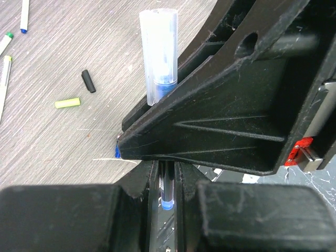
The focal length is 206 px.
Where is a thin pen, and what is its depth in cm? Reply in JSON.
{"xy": [167, 191], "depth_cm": 14.0}
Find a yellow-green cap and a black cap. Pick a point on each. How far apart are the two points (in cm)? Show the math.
Yellow-green cap: at (68, 102), depth ≈ 36.2 cm
Black cap: at (88, 81), depth ≈ 36.9 cm
Offset in the image plane ≈ 5.1 cm
Depth offset = 36.9 − 36.2 = 0.7 cm
Total distance = √(offset in the image plane² + depth offset²) = √(5.1² + 0.7²) = 5.1 cm
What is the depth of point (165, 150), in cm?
10.5
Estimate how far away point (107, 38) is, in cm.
38.4
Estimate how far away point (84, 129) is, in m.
0.374
